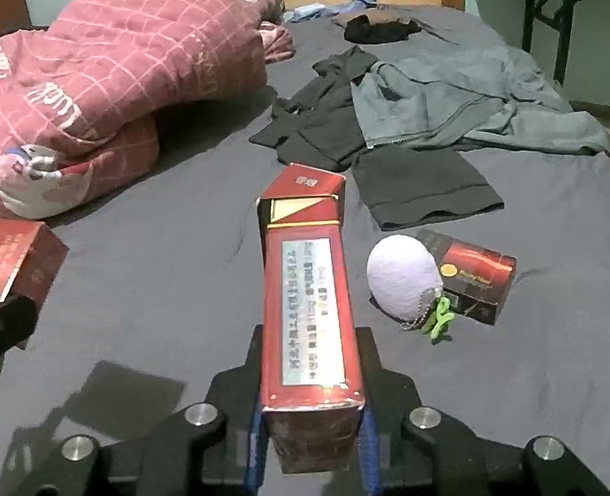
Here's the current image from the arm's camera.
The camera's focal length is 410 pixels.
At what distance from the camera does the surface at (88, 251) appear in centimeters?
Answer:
41.6 cm
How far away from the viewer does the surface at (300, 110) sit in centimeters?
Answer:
57.7 cm
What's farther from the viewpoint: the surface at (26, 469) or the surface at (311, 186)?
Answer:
the surface at (26, 469)
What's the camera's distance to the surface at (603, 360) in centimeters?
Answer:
23.5 cm
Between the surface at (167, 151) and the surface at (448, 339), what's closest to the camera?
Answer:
the surface at (448, 339)
